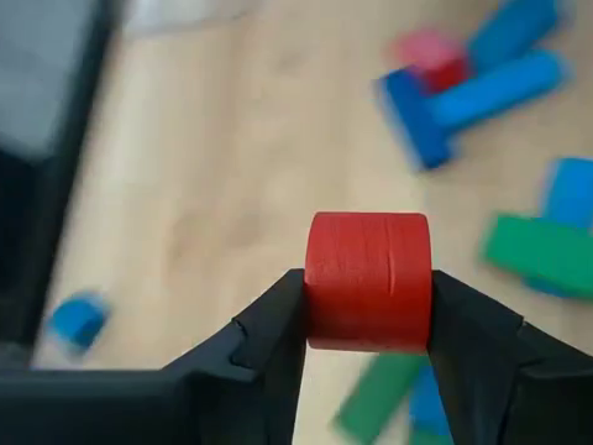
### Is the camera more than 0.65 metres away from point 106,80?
no

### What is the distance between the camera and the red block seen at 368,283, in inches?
roughly 3.7 inches

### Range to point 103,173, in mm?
roughly 363 millimetres

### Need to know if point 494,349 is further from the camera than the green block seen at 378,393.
no

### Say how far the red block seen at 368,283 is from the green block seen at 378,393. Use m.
roughly 0.150 metres

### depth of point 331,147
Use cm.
roughly 28.5 centimetres

